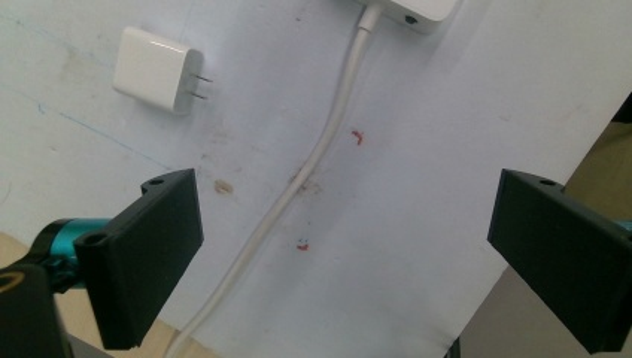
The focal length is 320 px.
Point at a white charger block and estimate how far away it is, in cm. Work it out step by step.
Position in the image: (158, 63)
Edge pixels: (147, 102), (169, 41)
Apparent span = √((169 − 147)² + (102 − 41)²) = 65 px
Real span ≈ 4.4 cm
Distance = focal length × real span / apparent span = 320 × 4.4 / 65 = 21.7 cm
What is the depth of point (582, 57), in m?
0.21
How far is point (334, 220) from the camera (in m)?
0.25
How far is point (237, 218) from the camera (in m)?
0.26
